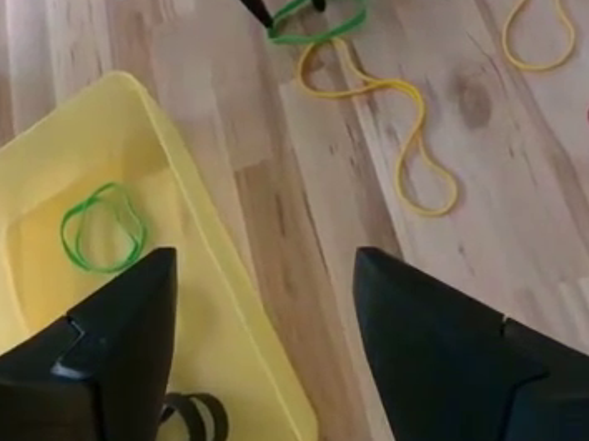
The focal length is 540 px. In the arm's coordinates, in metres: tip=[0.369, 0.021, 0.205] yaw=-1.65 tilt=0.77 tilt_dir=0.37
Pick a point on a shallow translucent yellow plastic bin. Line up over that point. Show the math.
Shallow translucent yellow plastic bin: pixel (7, 280)
Where the gripper would land: (401, 334)
Offset right in the image ≈ -0.281 m
Offset up in the image ≈ 0.046 m
Image right, in the arm's axes = (cos(yaw), sin(yaw)) = (cos(-1.65), sin(-1.65)) = (-0.079, -0.997)
Image up, in the arm's axes = (-sin(yaw), cos(yaw)) = (0.997, -0.079)
Move = offset right · image right + offset up · image up = -0.281 · (-0.079, -0.997) + 0.046 · (0.997, -0.079) = (0.068, 0.277) m
Target = tip + move = (0.369, 0.021) + (0.068, 0.277) = (0.437, 0.298) m
Length of the move = √(0.068² + 0.277²) = 0.285 m
Lined up to begin with (within 0.02 m)? 0.285 ≥ 0.02, so no
